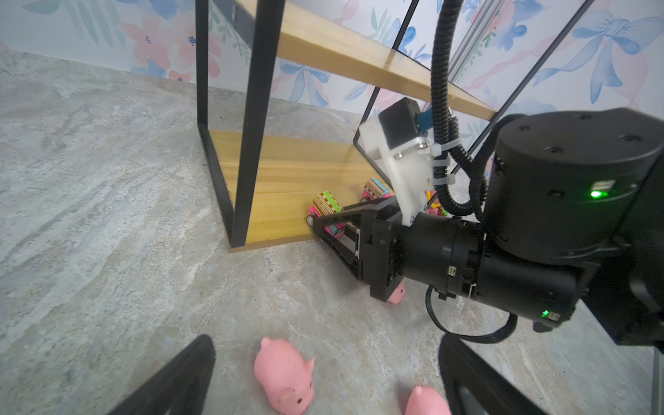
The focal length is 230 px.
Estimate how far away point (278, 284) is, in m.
0.222
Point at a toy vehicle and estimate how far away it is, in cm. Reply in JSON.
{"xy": [372, 191], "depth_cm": 32.9}
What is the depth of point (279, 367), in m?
0.154
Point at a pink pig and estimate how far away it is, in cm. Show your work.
Location: (282, 370)
Endpoints: (255, 376), (311, 376)
Apparent size = 311 - 255 = 56 px
Real size ≈ 3.7 cm
Depth = focal length · real size / apparent size = 230 · 3.7 / 56 = 15.2 cm
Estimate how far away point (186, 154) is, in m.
0.298
